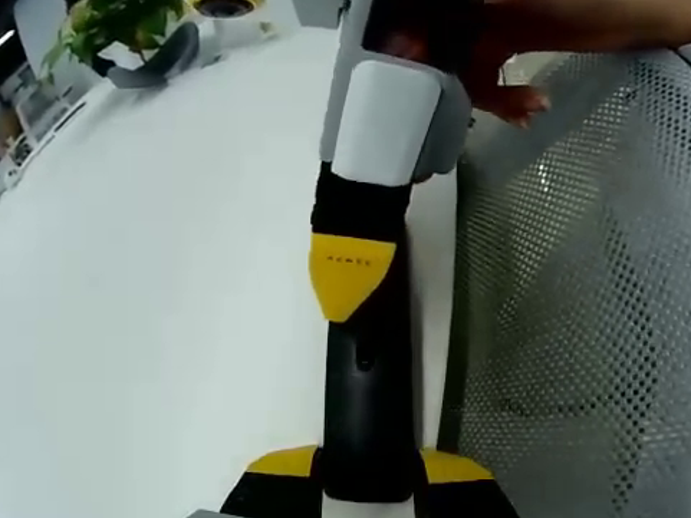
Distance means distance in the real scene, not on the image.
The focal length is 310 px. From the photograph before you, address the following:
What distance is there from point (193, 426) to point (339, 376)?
8.8 cm

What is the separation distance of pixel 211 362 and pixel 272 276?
0.190 ft

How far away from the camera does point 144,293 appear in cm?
17.1

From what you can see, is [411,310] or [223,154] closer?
[411,310]

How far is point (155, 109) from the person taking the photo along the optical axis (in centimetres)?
32.9

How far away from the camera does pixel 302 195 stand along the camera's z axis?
0.197m

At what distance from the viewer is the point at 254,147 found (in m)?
0.236

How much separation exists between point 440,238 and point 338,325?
8.3 centimetres

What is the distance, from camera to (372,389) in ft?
0.347

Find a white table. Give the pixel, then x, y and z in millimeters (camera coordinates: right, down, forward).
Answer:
(157,330), at (-115, 39, 156)

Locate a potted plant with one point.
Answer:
(127,7)

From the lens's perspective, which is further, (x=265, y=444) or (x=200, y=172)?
(x=200, y=172)

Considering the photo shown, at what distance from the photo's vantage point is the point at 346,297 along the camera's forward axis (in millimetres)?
109

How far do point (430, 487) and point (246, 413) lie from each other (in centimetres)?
9.5

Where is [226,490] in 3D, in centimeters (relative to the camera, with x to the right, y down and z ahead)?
(-6.1, 10.8, 10.7)

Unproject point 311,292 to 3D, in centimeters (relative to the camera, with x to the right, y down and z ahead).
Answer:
(-1.8, 1.7, 15.9)

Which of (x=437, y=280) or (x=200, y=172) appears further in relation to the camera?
(x=200, y=172)

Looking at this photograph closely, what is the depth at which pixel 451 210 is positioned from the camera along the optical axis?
18.0 cm

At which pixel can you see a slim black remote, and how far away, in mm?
[364,409], 102 mm

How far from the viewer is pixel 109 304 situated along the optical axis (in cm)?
16.9
